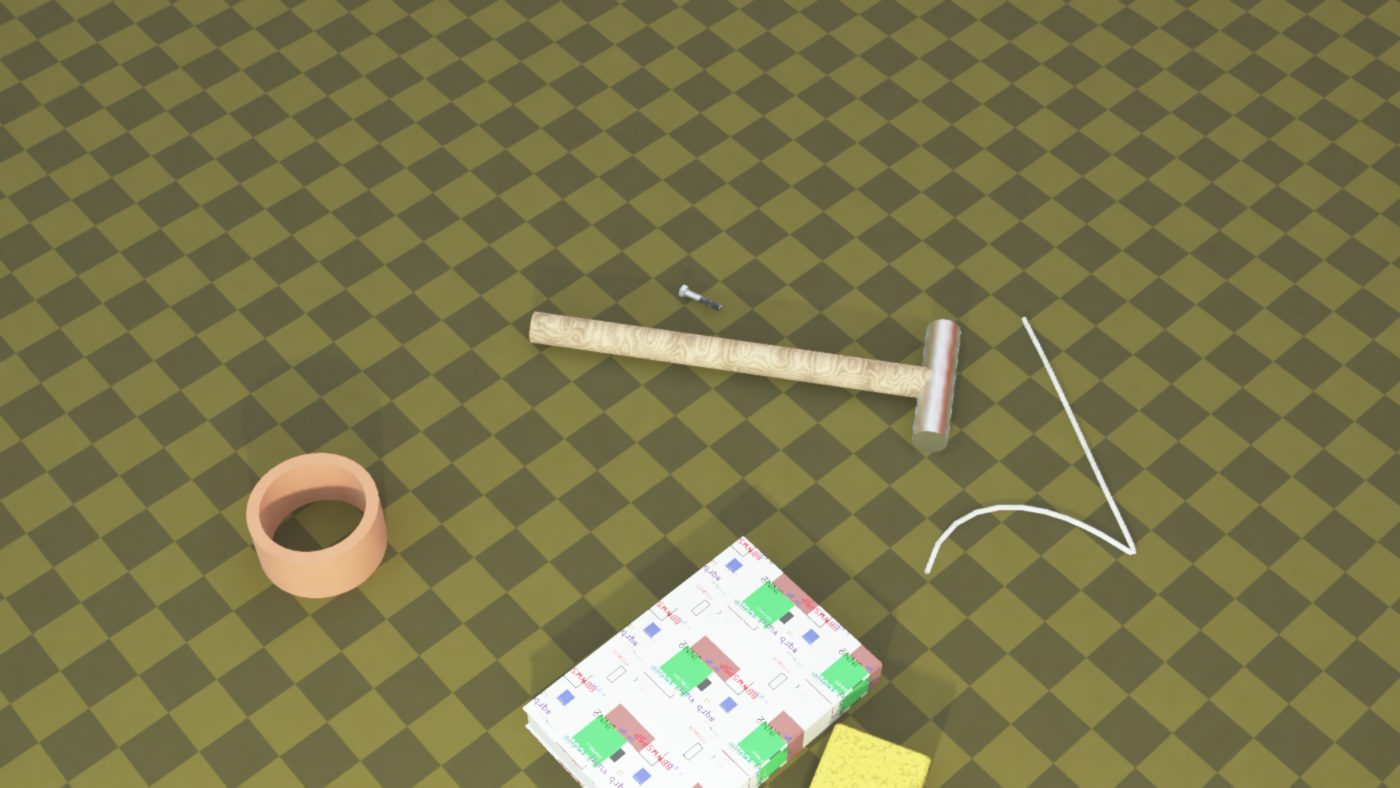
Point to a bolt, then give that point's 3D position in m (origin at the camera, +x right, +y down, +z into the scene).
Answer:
(699,298), at (0.000, -0.077, 1.488)

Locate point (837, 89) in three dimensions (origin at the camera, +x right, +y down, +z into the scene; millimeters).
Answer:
(122, -271, 1644)

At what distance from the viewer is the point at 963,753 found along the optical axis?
4.121ft

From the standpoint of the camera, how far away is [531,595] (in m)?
1.33

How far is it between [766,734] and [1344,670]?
0.41m

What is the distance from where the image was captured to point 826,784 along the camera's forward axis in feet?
3.94

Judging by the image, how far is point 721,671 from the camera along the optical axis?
4.141 feet

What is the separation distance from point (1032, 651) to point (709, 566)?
0.24m

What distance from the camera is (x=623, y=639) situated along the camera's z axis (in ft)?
4.19

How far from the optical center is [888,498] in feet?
4.53

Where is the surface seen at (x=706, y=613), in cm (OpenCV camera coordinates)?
(0.5, 15.3, 128.9)

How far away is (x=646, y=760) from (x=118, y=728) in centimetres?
36.5

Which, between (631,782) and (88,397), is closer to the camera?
(631,782)

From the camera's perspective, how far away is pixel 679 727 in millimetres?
1237

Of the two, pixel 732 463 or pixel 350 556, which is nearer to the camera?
pixel 350 556

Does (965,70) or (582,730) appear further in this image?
(965,70)

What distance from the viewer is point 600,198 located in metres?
1.56

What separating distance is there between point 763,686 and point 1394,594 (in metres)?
0.47
